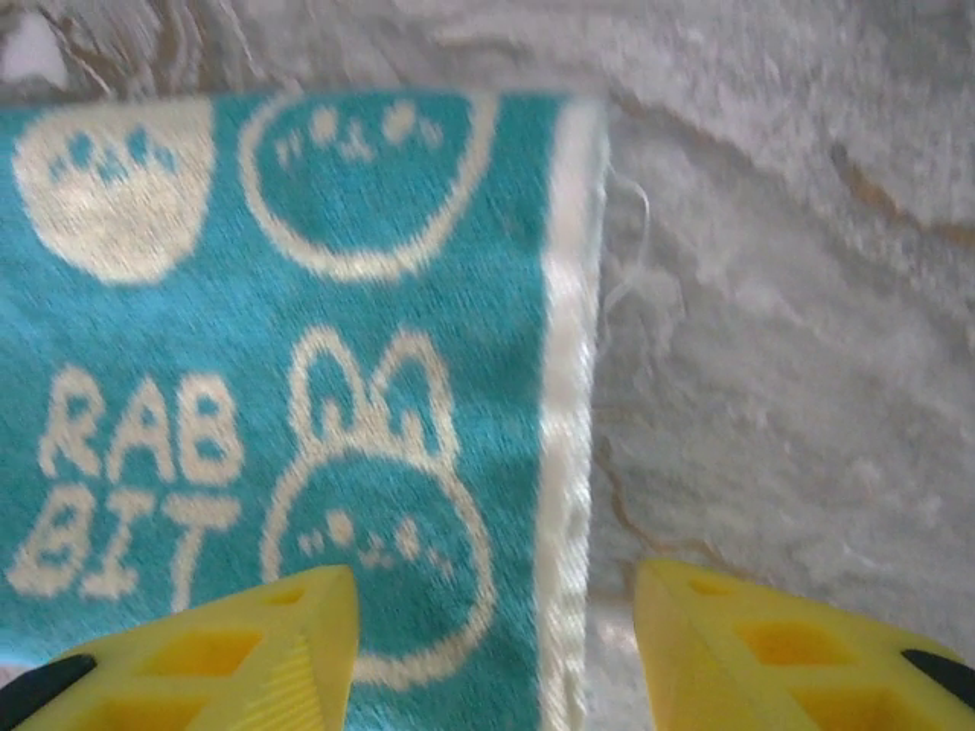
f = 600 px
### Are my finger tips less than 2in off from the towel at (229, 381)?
no

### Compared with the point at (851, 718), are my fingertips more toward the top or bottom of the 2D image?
top

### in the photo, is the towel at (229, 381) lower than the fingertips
no

